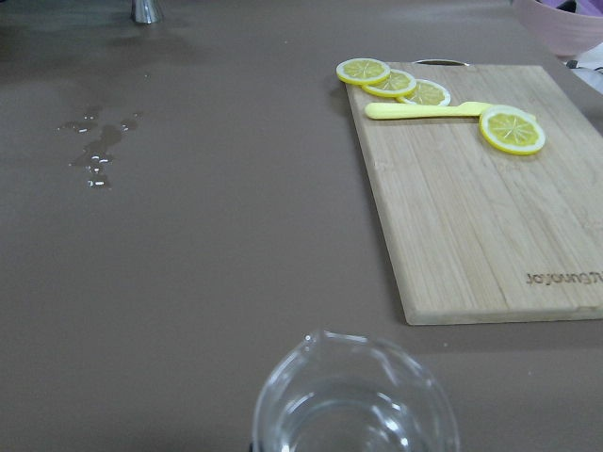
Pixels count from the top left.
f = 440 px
[request] What's the distance to pixel (487,101) from the camera position?
[reply] 455 mm
[request] What distance separates pixel (203,53) from pixel (171,79)?
[reply] 70 mm
[request] Would you say pixel (171,79) sits under 900 mm away from the camera? Yes or no?
[reply] Yes
[request] Pixel (437,45) or pixel (448,428), which one's closer?
[reply] Pixel (448,428)
[request] depth of pixel (203,53) relative to pixel (78,411), how much more
[reply] 285 mm
[request] How far does pixel (487,101) sit from pixel (78,411)?
[reply] 448 mm
[request] Length of the straight line joining pixel (437,45) and pixel (448,428)?
[reply] 495 mm
